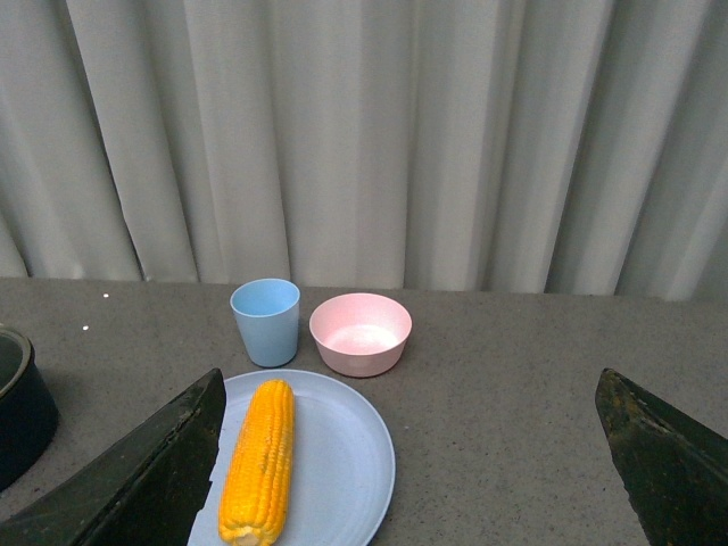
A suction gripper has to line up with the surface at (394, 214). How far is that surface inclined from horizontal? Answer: 90°
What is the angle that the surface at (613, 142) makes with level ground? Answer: 88°
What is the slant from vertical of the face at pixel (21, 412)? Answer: 5°
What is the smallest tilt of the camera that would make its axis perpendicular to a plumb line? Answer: 30°
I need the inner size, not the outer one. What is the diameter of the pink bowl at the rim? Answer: 4 inches
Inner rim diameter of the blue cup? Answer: 3 inches
